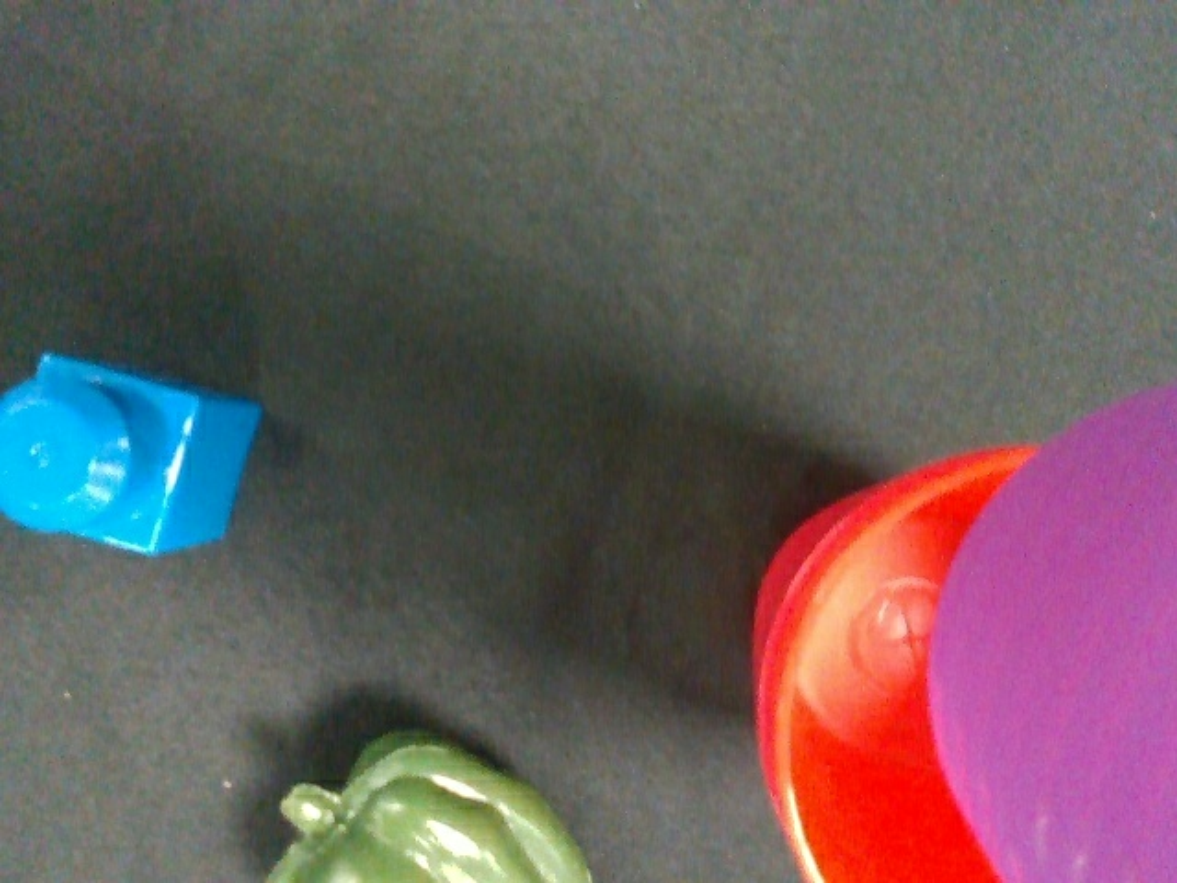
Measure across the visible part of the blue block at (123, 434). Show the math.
Physical size: about 3.1 cm
Edges: (98, 541), (138, 377)
Size in the image = sqrt((138 - 98)^2 + (541 - 377)^2) = 169 px
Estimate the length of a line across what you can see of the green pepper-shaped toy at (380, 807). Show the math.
Physical size: about 5.1 cm
Edges: (280, 807), (548, 807)
Size in the image = 548 - 280 = 268 px
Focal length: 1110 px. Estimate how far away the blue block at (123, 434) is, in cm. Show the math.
Distance from the camera = focal length * physical size / size in the image = 1110 * 3.1 / 169 = 20.4 cm
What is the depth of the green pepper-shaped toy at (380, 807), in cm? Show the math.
Distance from the camera = focal length * physical size / size in the image = 1110 * 5.1 / 268 = 21.1 cm
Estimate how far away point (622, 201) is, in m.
0.245
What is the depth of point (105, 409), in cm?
19.5
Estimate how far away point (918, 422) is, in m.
0.242
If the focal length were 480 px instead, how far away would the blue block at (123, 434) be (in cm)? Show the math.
Distance from the camera = focal length * physical size / size in the image = 480 * 3.1 / 169 = 8.8 cm
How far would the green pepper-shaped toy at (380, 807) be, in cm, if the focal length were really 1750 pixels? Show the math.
Distance from the camera = focal length * physical size / size in the image = 1750 * 5.1 / 268 = 33.3 cm
